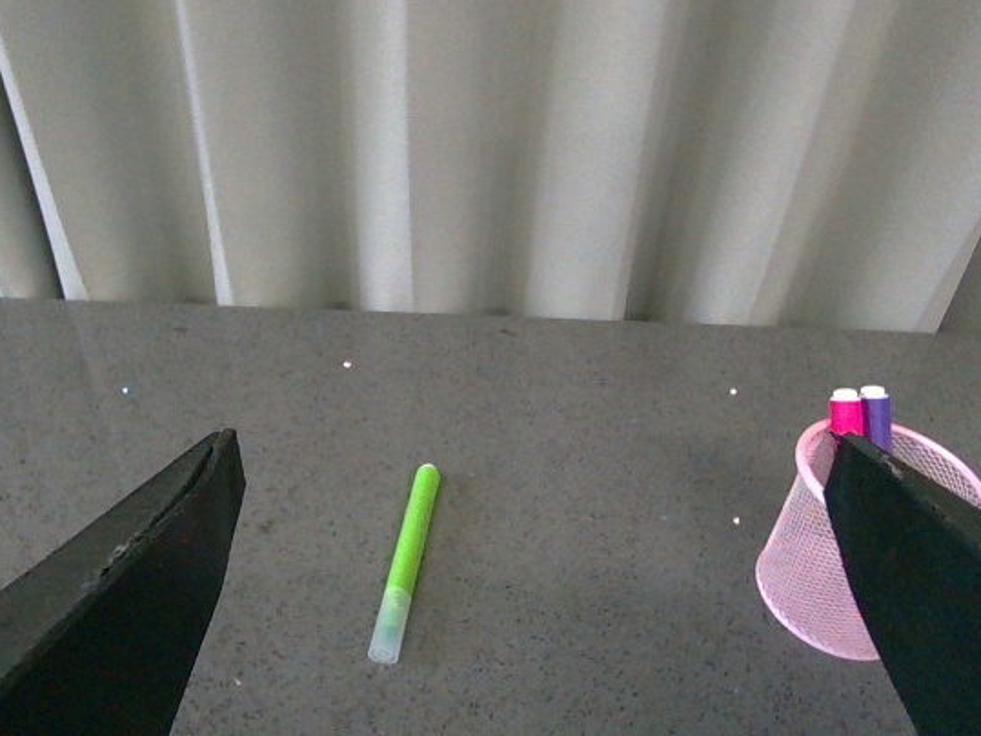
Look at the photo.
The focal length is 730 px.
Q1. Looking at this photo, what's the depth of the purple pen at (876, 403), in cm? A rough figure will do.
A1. 36 cm

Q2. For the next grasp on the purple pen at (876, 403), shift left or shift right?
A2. right

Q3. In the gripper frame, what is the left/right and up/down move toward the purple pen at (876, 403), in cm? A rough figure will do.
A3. 20 cm to the right / 15 cm down

